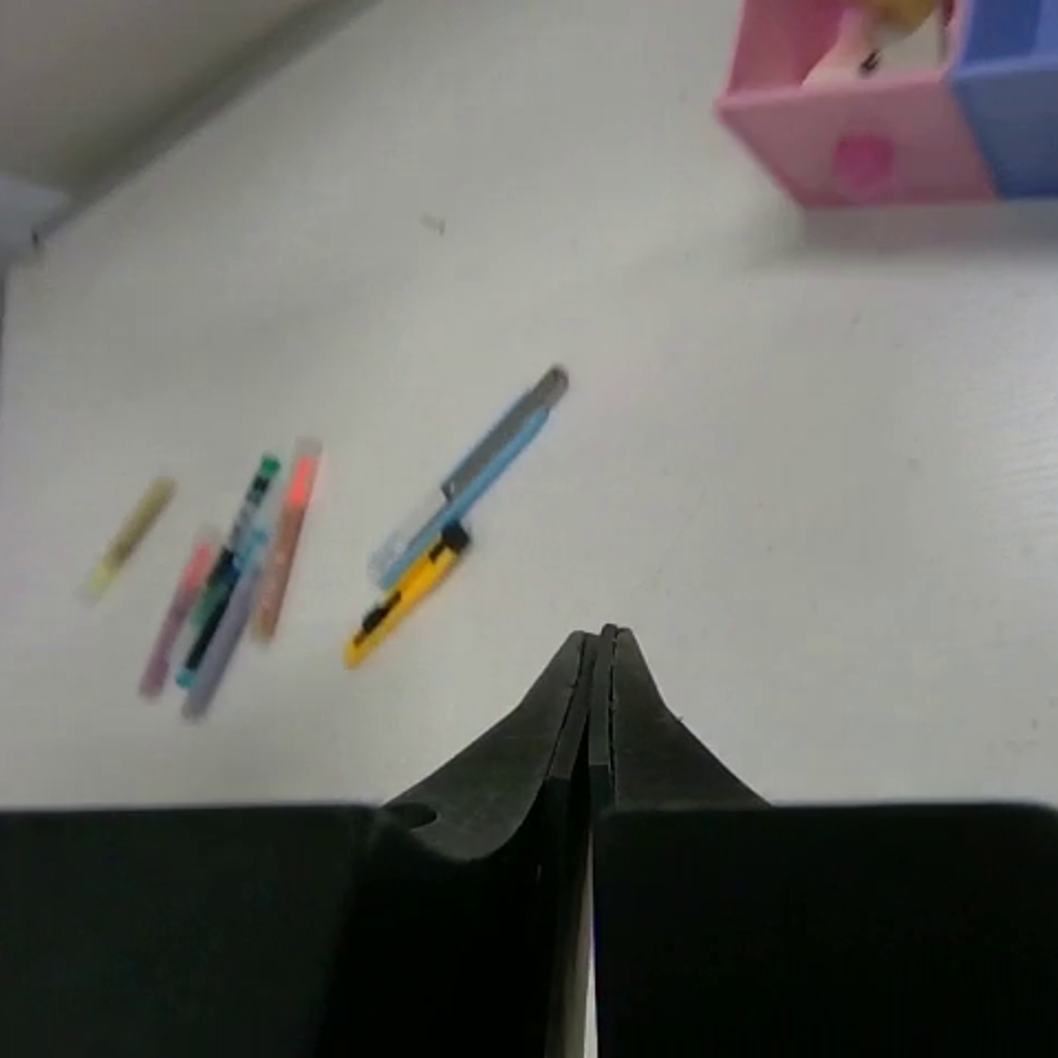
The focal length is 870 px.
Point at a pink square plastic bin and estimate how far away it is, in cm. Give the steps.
Location: (887, 137)
Edges: (719, 103), (955, 103)
Apparent span = 955 − 719 = 236 px
True span ≈ 7.1 cm
Depth = focal length × true span ÷ apparent span = 870 × 7.1 ÷ 236 = 26.2 cm
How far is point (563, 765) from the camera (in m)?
0.09
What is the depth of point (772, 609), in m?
0.32
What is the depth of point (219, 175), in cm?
57.9
